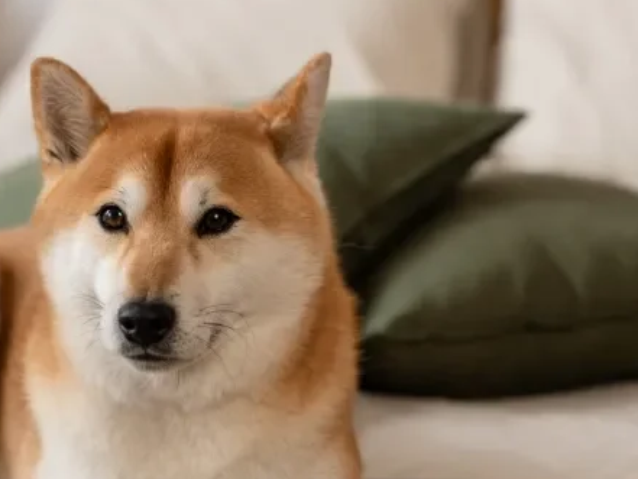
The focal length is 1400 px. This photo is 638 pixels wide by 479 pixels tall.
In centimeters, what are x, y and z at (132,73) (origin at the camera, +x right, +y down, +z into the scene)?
(-30, -27, 225)

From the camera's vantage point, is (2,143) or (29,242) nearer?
(29,242)

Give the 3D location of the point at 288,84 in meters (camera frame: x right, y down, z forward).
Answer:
(-0.02, -0.11, 1.04)

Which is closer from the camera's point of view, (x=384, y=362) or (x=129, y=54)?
(x=384, y=362)

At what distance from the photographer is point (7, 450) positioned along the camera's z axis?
1157 millimetres

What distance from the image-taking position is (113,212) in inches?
37.8

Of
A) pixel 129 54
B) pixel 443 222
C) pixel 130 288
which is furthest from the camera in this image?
pixel 129 54

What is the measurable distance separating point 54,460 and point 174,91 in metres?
1.27

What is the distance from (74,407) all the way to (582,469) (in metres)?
0.46

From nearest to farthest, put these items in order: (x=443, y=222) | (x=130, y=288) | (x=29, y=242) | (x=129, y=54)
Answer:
(x=130, y=288) < (x=29, y=242) < (x=443, y=222) < (x=129, y=54)

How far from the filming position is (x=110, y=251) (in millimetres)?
948

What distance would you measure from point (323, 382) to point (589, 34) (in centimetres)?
128

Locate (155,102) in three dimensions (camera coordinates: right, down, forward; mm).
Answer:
(-257, -216, 2200)

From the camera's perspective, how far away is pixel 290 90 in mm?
1031

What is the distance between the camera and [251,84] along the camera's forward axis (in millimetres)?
2212

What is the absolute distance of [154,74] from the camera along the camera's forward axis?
7.38ft

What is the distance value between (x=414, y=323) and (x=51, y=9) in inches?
70.2

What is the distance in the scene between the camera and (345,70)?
2.17m

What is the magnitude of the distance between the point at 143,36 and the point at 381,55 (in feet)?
1.34

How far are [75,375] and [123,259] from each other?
11 centimetres

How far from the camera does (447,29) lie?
2289 mm

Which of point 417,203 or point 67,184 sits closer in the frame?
point 67,184

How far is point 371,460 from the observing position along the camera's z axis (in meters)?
1.24
